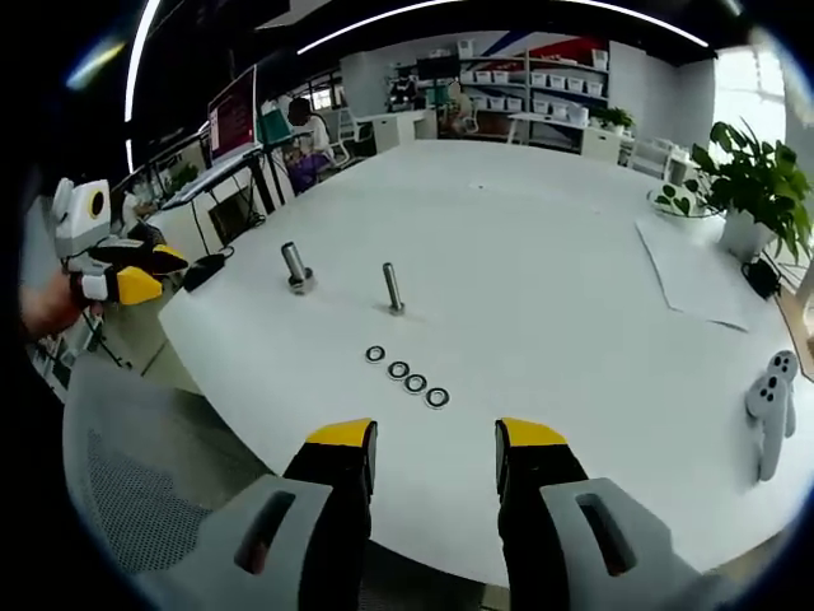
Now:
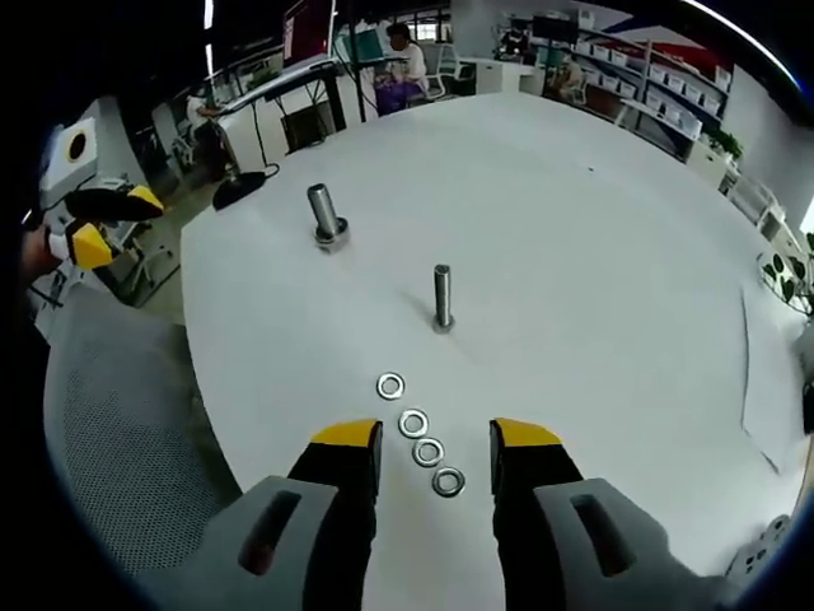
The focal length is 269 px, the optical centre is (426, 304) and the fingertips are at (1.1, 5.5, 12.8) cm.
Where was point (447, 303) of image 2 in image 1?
[396, 293]
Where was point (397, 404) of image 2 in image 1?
[382, 363]
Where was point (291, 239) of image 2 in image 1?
[268, 292]
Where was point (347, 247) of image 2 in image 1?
[317, 287]
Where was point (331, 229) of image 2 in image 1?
[301, 276]
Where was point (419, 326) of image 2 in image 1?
[380, 316]
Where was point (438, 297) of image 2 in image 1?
[390, 291]
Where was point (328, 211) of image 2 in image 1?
[298, 262]
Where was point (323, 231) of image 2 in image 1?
[295, 278]
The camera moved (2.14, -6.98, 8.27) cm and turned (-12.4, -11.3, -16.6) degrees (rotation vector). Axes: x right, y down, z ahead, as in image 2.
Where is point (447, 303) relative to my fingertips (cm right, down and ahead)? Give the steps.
In image 1: (396, 293)
Lens distortion: small
Without the rotation = (396, 293) rotated by (12.4, 11.3, 16.6) degrees = (462, 233)
Parallax in y = 233 - 303 = -70 px
Pixels from centre = 233 - 304 = -71 px
Depth = (focal length * move down - pixels from centre * move ahead) / parallax = (269 * (-6.98) - (-71) * 8.27) / (-70) = (-1877.62 - (-587.17)) / (-70) = -1290.45 / (-70) = 18.4 cm
Right of the camera = (x - centre x) * depth / focal length = (447 - 426) * 18.4 / 269 = 1.4 cm
Down from the camera = (y - centre y) * depth / focal length = (303 - 304) * 18.4 / 269 = -0.1 cm
From the fingertips = (right, down, depth) - fingertips = (1.4, -0.1, 18.4) - (1.1, 5.5, 12.8) = (0.3, -5.6, 5.6) cm
Would the fingertips close on that exact spot? no
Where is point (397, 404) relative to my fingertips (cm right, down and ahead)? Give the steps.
In image 1: (382, 363)
Lens distortion: small
Without the rotation = (382, 363) rotated by (12.4, 11.3, 16.6) degrees = (429, 297)
Parallax in y = 297 - 404 = -107 px
Pixels from centre = 297 - 304 = -7 px
Depth = (focal length * move down - pixels from centre * move ahead) / parallax = (269 * (-6.98) - (-7) * 8.27) / (-107) = (-1877.62 - (-57.89)) / (-107) = -1819.73 / (-107) = 17.0 cm
Right of the camera ~ -1.9 cm
Down from the camera ~ 6.7 cm
From the fingertips = (right, down, depth) - fingertips = (-1.9, 6.7, 17.0) - (1.1, 5.5, 12.8) = (-3.0, 1.2, 4.2) cm
Would the fingertips close on that exact spot? no
